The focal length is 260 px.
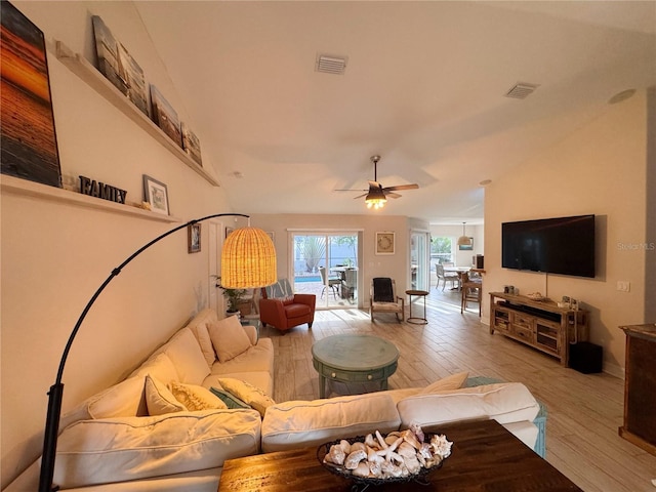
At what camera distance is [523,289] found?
4.47m

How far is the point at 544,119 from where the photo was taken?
335 centimetres

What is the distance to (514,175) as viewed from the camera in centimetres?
459

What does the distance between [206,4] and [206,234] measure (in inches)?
113

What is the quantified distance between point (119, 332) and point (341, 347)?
199 cm

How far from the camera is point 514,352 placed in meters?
3.91

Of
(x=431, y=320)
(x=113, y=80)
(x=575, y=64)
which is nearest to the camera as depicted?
(x=113, y=80)

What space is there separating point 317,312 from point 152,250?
4.65m

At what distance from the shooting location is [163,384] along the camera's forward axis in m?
1.54

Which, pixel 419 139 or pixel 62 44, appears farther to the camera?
pixel 419 139

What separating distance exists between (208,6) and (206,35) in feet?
0.80

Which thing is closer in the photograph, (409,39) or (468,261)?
(409,39)

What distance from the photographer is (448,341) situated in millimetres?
4367

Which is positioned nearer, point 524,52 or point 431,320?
point 524,52

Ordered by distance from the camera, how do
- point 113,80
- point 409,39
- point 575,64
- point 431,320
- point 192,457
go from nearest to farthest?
point 192,457 < point 113,80 < point 409,39 < point 575,64 < point 431,320

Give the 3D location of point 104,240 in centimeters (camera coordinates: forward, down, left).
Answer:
(155, -3, 133)

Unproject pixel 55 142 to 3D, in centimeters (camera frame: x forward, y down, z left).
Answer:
(117, -46, 122)

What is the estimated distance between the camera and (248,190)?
5020 mm

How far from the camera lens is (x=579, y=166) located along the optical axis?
3586 mm

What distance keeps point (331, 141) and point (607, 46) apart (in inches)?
106

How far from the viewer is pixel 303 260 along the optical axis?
6.68 metres

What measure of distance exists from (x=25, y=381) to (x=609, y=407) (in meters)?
4.39

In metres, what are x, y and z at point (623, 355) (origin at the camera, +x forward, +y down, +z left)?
(3.12, 1.30, -3.53)
